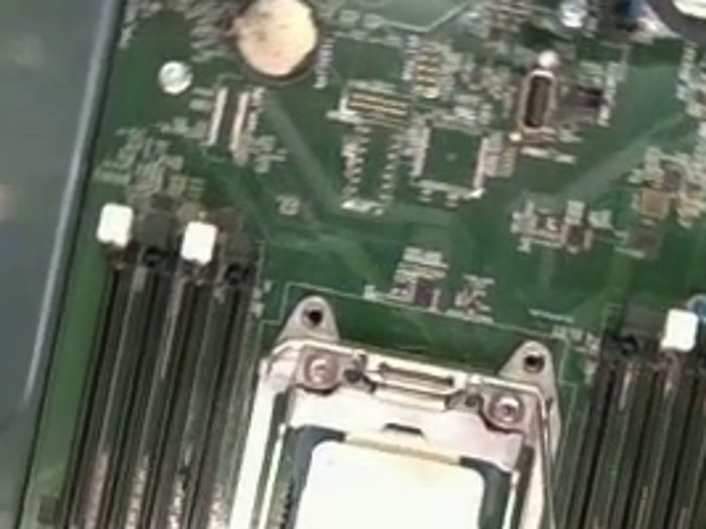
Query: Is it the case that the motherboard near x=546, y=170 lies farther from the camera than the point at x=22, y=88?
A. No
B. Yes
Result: B.
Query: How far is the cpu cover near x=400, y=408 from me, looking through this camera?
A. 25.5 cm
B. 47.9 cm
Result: A.
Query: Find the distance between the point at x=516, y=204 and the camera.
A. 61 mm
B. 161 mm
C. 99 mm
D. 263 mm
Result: D.
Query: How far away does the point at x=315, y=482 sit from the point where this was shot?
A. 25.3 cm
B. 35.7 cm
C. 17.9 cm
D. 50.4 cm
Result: A.
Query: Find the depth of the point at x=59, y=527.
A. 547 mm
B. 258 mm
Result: B.
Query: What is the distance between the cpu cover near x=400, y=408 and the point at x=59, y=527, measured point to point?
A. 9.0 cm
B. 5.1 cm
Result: A.
